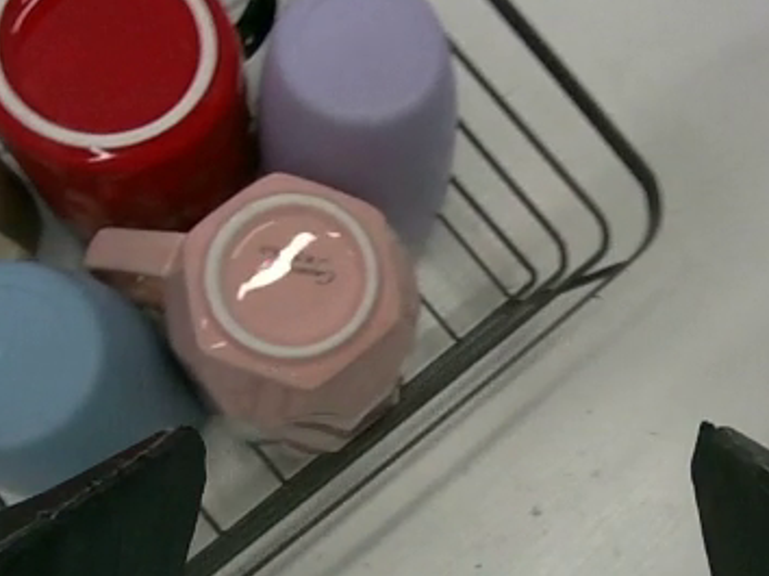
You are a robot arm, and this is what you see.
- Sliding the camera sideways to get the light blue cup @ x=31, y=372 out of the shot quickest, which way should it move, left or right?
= right
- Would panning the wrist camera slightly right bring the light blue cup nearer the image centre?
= no
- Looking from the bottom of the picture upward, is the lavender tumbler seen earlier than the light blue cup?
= no
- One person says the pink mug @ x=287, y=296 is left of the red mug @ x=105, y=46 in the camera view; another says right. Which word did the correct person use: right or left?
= right
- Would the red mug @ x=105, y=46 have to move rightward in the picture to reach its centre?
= yes
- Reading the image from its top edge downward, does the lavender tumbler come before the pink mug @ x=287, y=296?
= yes
